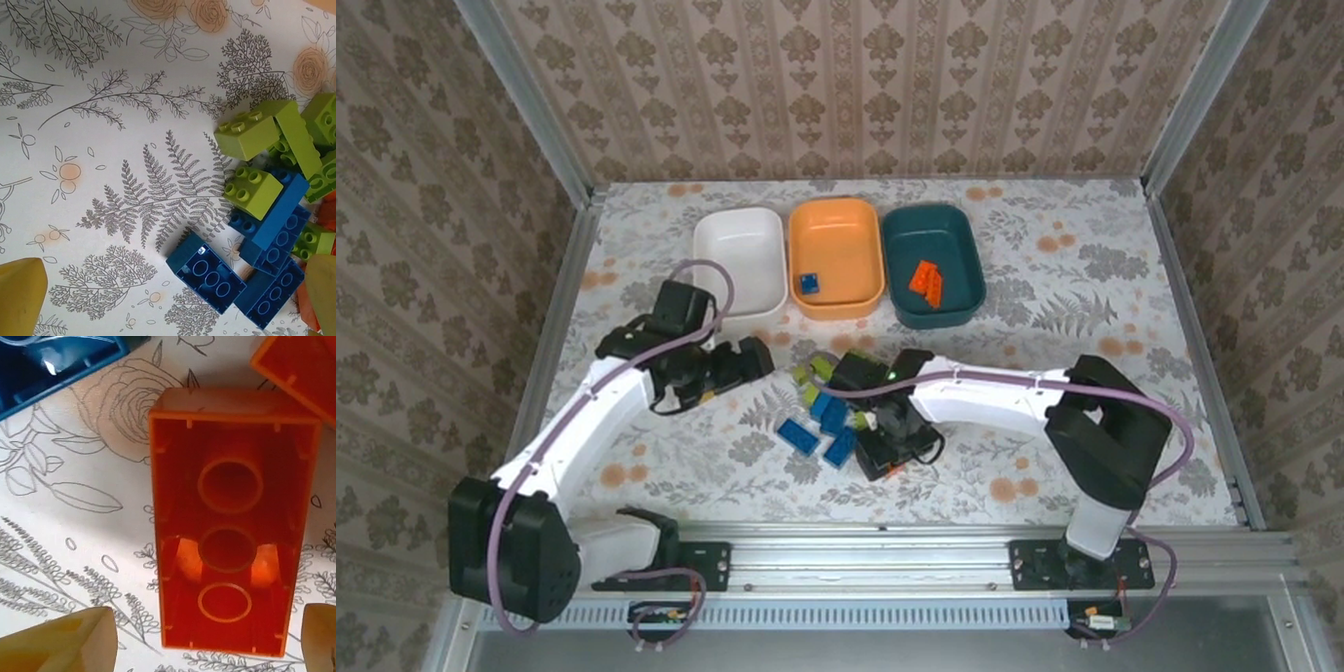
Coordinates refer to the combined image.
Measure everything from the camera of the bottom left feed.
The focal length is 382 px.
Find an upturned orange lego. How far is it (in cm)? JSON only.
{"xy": [230, 520], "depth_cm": 8.2}
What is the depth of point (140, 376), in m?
0.09
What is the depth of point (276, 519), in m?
0.08
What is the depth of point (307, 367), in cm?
7.2
